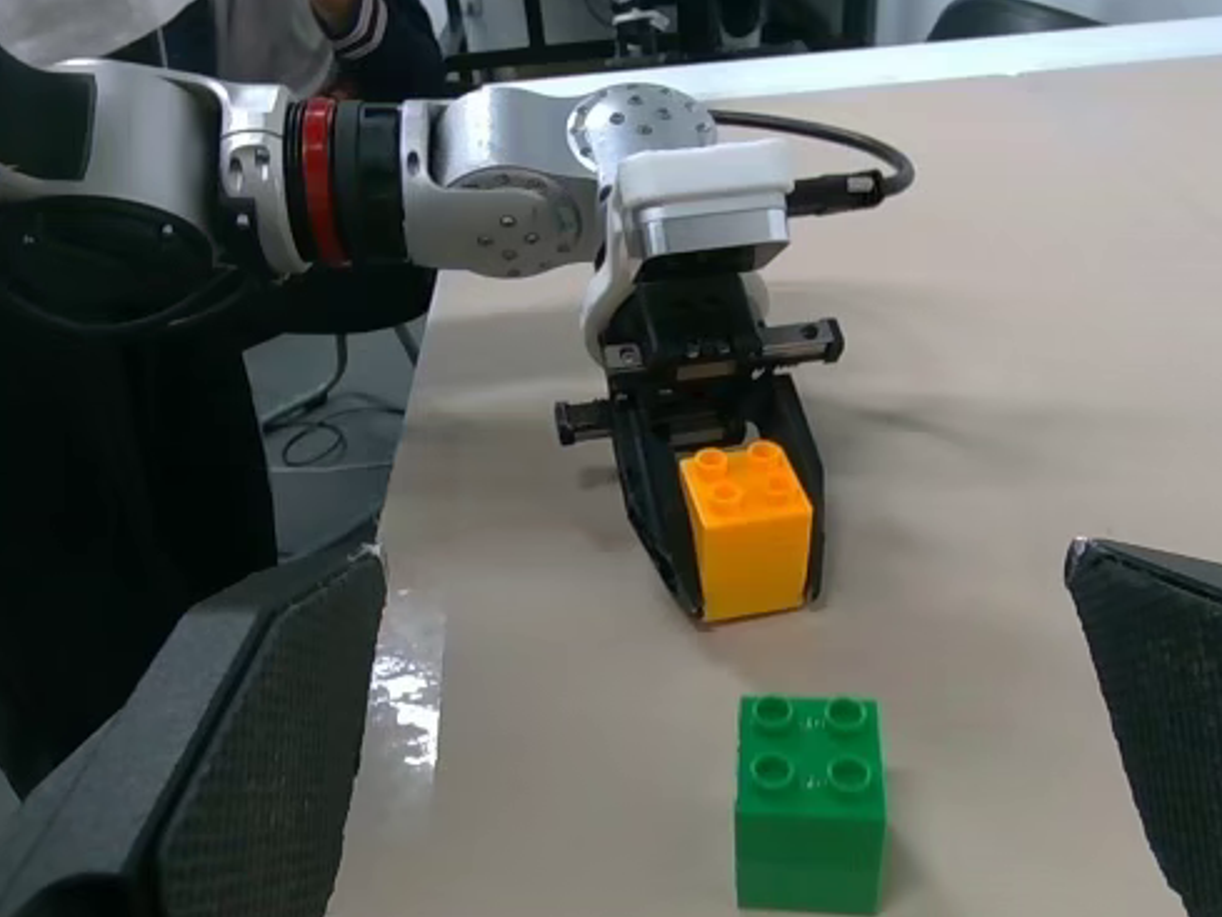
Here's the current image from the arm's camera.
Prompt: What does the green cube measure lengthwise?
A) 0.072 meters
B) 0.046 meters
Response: B

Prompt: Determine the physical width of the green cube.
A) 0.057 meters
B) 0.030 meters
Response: B

